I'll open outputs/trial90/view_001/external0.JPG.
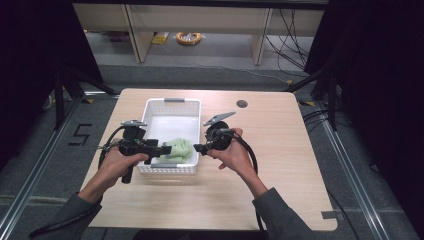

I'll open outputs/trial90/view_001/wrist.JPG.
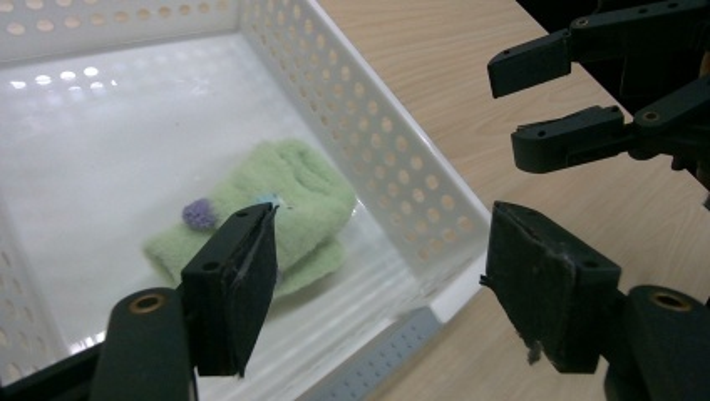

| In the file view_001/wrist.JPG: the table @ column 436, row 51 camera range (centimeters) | 40.9 |
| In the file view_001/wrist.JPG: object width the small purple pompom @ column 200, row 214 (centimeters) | 1.5 |
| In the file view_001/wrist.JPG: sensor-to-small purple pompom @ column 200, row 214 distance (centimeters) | 18.2 |
